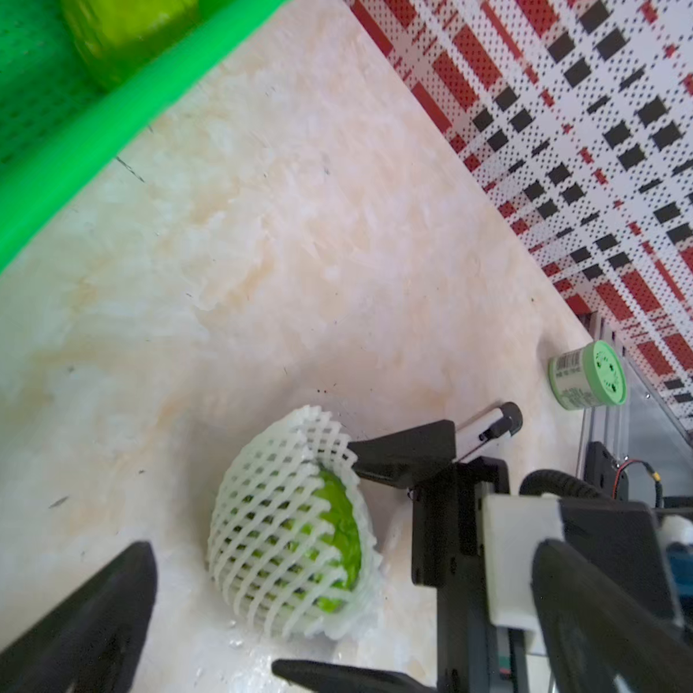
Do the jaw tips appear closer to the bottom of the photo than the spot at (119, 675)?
Nope.
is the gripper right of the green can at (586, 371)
Nope.
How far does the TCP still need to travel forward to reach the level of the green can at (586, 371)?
294 millimeters.
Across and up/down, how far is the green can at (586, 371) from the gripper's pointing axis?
Right: 258 millimeters / down: 125 millimeters.
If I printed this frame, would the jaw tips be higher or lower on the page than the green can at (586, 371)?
Lower.
